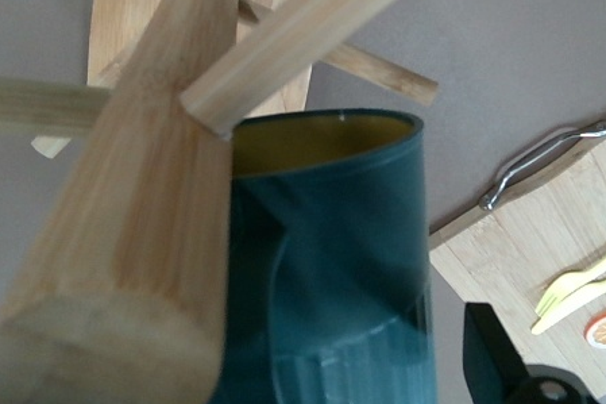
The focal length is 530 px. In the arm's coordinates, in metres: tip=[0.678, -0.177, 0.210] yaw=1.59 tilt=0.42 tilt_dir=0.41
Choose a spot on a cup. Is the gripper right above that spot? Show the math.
Cup: pixel (338, 262)
Spot straight below the gripper: (270, 82)
Error right in the picture ≈ 0.003 m
Error up in the picture ≈ 0.064 m (measured parallel to the ground, though from here the point appears below the landing spot)
Picture right, in the arm's axes = (cos(yaw), sin(yaw)) = (cos(1.59), sin(1.59)) = (-0.019, 1.000)
Picture up, in the arm's axes = (-sin(yaw), cos(yaw)) = (-1.000, -0.019)
Move = error right × picture right + error up × picture up = 0.003 × (-0.019, 1.000) + 0.064 × (-1.000, -0.019) = (-0.064, 0.002) m
Target = tip + move = (0.678, -0.177) + (-0.064, 0.002) = (0.614, -0.175) m
Length of the move = √((-0.064)² + 0.002²) = 0.064 m
Lined up (within 0.02 m)? 0.064 ≥ 0.02, so no
